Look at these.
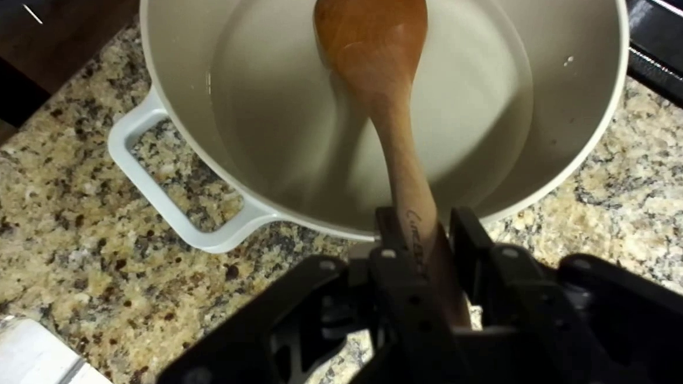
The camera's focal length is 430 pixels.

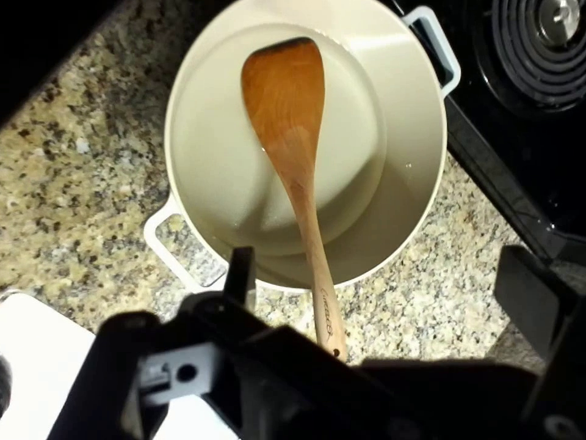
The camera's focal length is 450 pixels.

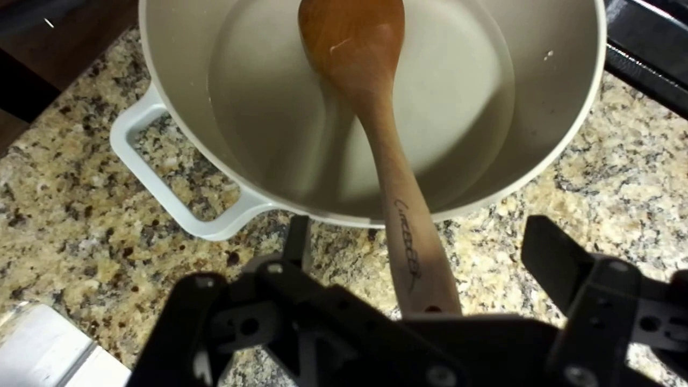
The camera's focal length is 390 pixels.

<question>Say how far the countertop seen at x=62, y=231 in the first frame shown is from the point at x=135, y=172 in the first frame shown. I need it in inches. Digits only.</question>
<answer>5.4</answer>
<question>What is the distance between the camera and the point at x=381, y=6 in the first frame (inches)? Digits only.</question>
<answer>12.1</answer>
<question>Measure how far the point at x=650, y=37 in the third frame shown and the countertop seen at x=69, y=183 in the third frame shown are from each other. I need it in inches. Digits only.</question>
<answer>17.5</answer>
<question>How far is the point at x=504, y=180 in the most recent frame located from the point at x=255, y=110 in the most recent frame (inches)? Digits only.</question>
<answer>7.3</answer>
